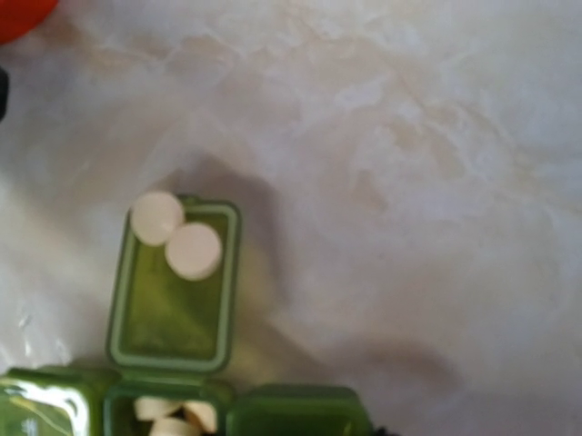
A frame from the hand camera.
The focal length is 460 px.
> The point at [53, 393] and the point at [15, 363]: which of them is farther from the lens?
the point at [15, 363]
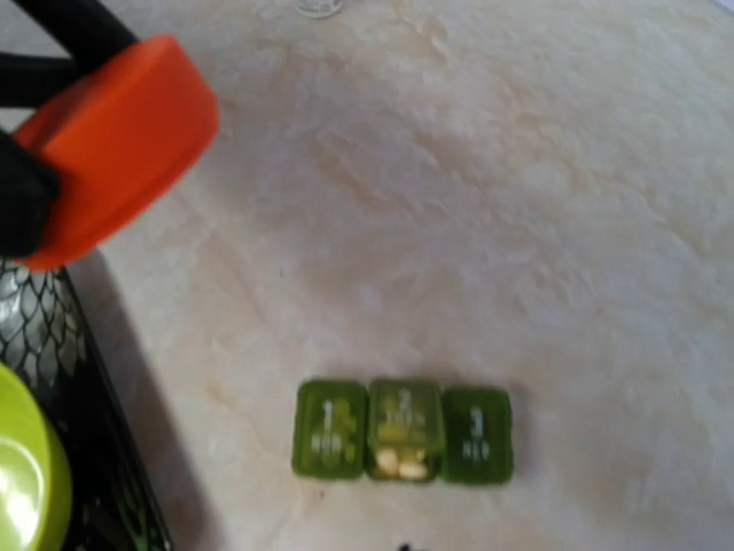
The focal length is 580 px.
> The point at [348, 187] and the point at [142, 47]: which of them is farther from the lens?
the point at [348, 187]
